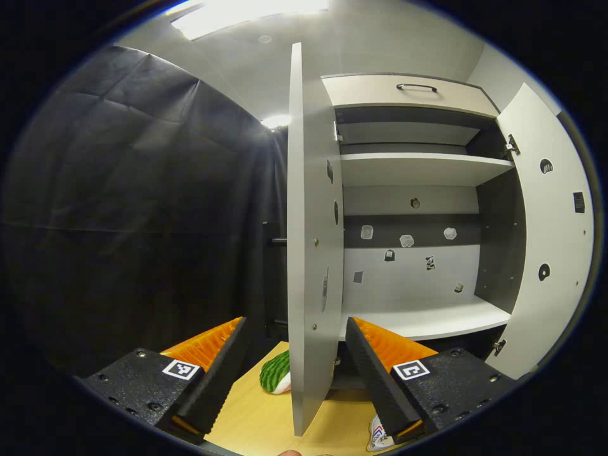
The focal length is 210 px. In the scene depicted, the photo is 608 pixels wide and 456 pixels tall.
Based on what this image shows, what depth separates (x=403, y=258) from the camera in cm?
55.0

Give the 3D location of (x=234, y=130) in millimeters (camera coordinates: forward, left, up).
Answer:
(723, 287, 468)

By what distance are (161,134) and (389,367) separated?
674 mm

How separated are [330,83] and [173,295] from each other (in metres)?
0.78

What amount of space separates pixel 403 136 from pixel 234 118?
67.2cm

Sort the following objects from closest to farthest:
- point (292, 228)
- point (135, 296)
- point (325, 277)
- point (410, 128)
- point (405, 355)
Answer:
point (405, 355)
point (292, 228)
point (325, 277)
point (135, 296)
point (410, 128)

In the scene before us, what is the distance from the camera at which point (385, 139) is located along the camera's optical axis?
56.0 centimetres

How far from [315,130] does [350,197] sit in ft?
1.40

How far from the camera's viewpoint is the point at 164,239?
0.44 metres

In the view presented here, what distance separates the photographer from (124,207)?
323 mm

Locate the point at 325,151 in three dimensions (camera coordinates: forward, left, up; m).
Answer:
(0.245, -0.029, 0.114)

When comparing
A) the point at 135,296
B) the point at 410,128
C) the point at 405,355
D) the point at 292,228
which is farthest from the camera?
the point at 410,128

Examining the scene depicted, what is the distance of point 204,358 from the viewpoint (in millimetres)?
81

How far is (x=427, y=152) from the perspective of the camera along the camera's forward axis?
0.54 meters

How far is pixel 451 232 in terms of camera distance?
515 mm

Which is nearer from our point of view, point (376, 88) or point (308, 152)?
point (308, 152)

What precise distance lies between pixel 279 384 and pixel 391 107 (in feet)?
3.16

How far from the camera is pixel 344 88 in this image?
396 mm

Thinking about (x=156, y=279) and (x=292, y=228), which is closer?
(x=292, y=228)

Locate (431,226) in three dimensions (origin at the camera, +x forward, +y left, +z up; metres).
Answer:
(0.535, -0.393, 0.007)

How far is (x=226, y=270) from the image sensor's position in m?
0.66

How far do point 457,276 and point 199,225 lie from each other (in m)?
0.84

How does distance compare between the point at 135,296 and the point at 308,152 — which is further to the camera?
the point at 135,296
